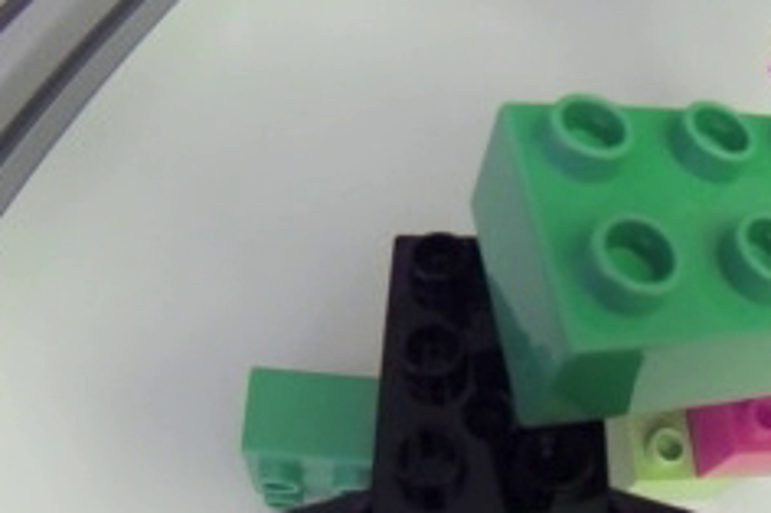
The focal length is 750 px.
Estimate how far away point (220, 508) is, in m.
0.162
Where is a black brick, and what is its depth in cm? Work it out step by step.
Location: (459, 364)
Edge pixels: (378, 438), (600, 444)
Apparent size = √((600 - 378)² + (444 - 438)²) = 222 px
Physical size ≈ 2.9 cm
Distance from the camera = focal length × physical size / apparent size = 750 × 2.9 / 222 = 9.8 cm
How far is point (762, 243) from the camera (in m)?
0.076
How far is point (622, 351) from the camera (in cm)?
6.8
